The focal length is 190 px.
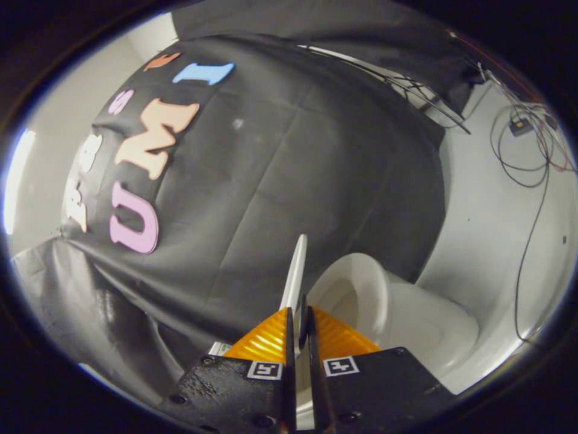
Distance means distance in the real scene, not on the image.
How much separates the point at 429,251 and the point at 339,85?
2.161ft

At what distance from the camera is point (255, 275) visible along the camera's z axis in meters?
0.539

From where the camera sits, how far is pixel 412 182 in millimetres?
490

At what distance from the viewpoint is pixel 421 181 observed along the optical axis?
49.2 centimetres

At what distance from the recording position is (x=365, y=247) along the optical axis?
0.505 meters

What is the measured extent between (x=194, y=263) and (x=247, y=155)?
1.371 feet

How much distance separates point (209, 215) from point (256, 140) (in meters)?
0.283

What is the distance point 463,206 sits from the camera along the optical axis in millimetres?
403

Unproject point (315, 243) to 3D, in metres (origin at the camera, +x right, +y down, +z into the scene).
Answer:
(0.072, 0.081, 0.515)

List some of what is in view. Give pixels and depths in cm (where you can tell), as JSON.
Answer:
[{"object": "black cloth wall", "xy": [282, 181], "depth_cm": 50.7}, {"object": "white floor", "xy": [498, 240]}, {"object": "thin white toilet lid", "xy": [296, 271]}]

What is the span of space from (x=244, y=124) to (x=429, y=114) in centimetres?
72.4

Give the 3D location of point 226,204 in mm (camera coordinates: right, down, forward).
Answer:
(-178, -43, 533)

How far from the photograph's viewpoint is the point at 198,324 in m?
0.534

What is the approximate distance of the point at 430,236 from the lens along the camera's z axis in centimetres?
47.6

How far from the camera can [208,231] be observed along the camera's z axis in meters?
0.547
